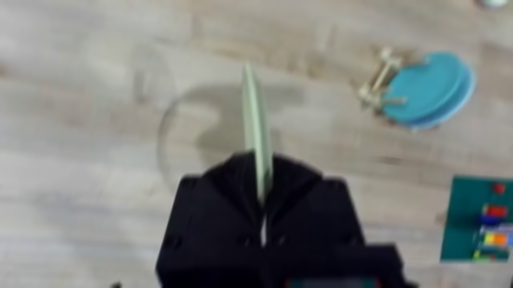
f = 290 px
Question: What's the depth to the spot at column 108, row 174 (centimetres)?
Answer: ~40.2 cm

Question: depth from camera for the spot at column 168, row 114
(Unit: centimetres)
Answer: ~41.3 cm

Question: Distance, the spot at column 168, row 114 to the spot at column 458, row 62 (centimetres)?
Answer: ~40.0 cm

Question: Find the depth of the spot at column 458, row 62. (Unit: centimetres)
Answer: ~39.2 cm

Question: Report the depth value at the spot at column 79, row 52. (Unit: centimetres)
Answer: ~38.1 cm

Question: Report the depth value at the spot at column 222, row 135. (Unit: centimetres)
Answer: ~43.2 cm

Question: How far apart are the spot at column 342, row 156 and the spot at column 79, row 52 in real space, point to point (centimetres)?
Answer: ~40.8 cm

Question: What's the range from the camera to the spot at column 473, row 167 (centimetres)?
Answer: ~54.1 cm

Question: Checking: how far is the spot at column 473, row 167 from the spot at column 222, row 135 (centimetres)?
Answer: ~46.7 cm

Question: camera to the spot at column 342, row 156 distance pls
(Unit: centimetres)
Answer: ~47.9 cm

